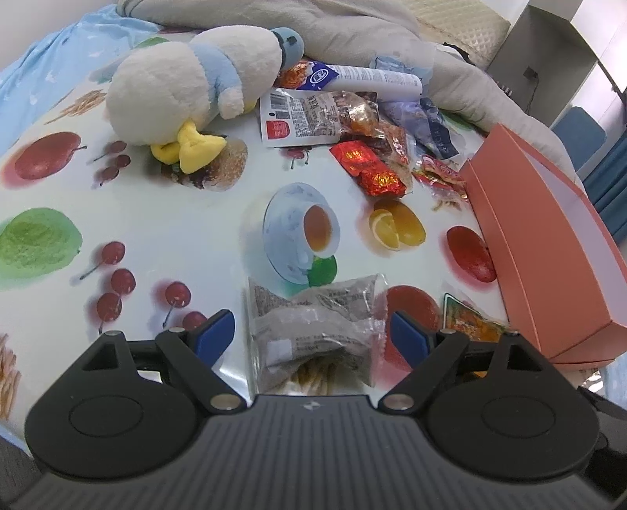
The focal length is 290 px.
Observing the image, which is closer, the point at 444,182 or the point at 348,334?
the point at 348,334

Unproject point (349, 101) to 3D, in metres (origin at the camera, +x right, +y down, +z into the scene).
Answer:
(0.047, -0.188, 0.349)

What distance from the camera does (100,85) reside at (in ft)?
0.957

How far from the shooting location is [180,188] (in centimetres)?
24.0

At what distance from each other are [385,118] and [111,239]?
1.473 feet

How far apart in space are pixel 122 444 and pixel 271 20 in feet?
2.147

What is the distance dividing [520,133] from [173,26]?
94.6cm

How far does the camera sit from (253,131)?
322mm

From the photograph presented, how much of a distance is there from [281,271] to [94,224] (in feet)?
0.518

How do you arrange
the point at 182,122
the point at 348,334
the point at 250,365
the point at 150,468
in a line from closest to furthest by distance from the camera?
the point at 150,468 → the point at 348,334 → the point at 250,365 → the point at 182,122

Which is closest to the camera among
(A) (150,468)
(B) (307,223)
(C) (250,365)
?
(A) (150,468)

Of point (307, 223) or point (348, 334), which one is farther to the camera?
point (307, 223)

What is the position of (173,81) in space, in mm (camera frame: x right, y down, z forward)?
(-111, -130, 185)

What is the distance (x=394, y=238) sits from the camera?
29.0 cm

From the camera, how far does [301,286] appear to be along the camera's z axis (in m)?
0.221

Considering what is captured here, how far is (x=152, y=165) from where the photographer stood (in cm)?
24.4

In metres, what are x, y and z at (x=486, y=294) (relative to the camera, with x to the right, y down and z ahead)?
(0.198, 0.056, 0.290)

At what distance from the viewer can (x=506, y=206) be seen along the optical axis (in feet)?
1.059

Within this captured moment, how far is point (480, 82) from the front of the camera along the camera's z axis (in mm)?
591

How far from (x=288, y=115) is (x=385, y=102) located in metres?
0.207

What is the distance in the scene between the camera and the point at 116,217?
7.74 inches

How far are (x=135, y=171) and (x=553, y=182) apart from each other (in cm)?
66.0

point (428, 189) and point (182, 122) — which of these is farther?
point (428, 189)
